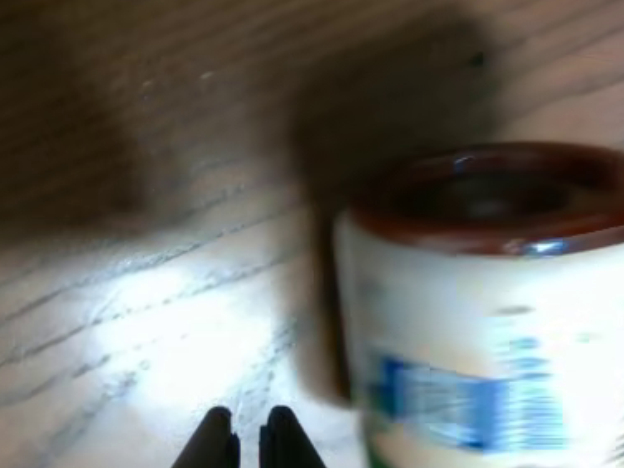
sensor-to-point column 103, row 259 distance: 126 mm
depth of point column 452, row 289: 102 mm
point column 14, row 181 camera distance: 113 mm
point column 156, row 341 camera depth: 137 mm
camera-to-point column 165, row 254 distance: 131 mm
